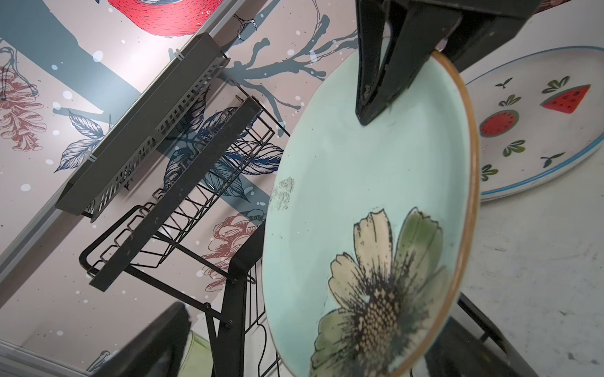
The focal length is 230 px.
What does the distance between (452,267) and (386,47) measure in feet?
0.354

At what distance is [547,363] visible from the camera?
0.162m

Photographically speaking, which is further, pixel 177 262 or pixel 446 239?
pixel 177 262

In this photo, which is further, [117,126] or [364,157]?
[117,126]

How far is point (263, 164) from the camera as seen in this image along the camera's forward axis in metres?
0.664

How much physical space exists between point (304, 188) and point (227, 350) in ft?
0.926

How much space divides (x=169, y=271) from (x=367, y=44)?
2.325ft

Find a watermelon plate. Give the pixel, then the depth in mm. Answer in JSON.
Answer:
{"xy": [546, 118], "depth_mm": 235}

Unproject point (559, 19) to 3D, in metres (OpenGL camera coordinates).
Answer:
(0.372, 0.228, -0.327)

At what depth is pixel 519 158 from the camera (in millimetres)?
231

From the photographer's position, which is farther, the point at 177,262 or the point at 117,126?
the point at 177,262

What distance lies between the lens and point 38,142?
50.8cm

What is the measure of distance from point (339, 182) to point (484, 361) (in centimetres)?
12.4

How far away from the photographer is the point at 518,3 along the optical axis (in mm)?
84

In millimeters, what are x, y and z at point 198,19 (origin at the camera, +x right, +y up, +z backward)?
(-250, 382, -546)

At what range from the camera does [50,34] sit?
18.81 inches

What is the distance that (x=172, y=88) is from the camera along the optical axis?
41.5 centimetres

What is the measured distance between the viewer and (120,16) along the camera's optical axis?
0.505 meters
